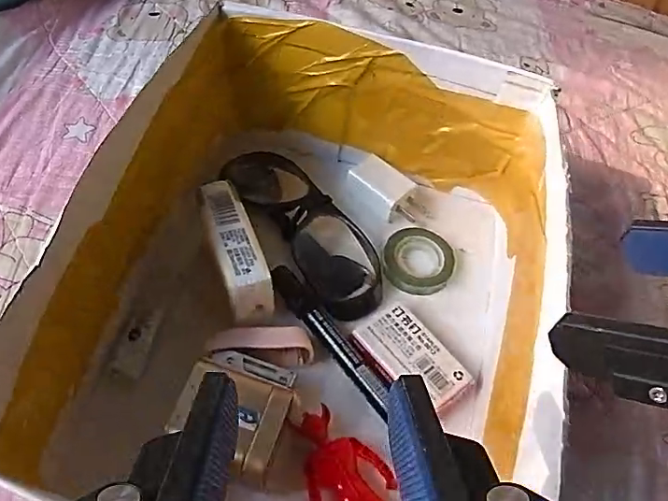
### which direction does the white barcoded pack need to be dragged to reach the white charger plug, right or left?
right

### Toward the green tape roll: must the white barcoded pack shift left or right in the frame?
right

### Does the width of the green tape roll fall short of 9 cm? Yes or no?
yes

